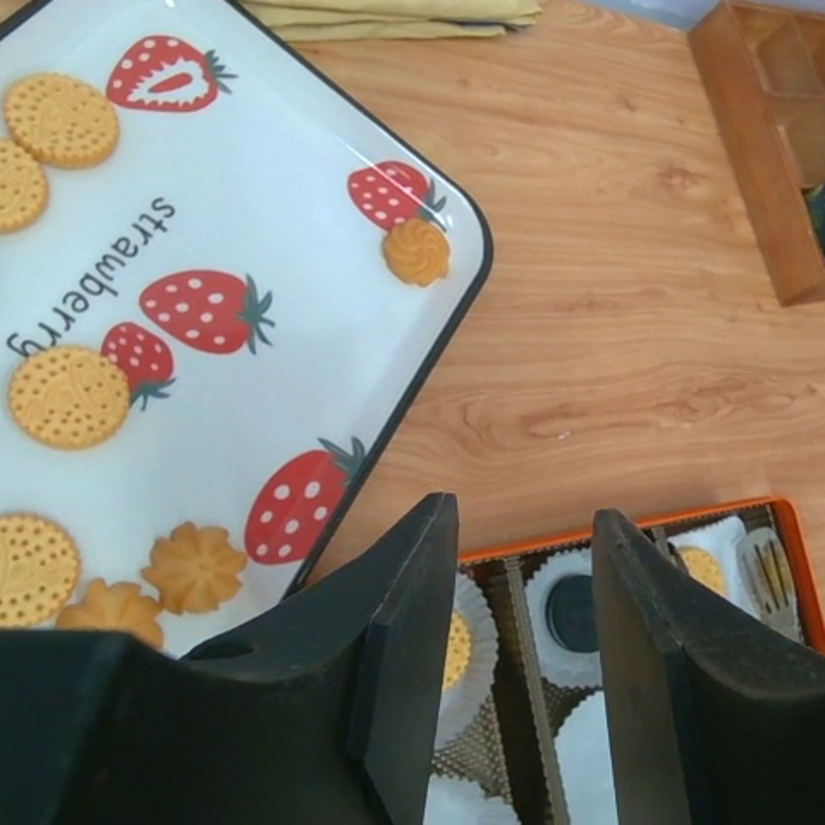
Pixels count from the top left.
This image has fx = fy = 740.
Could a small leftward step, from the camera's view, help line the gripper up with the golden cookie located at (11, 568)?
Yes
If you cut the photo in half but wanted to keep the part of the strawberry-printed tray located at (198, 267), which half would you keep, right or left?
Left
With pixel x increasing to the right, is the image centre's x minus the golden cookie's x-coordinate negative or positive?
Positive
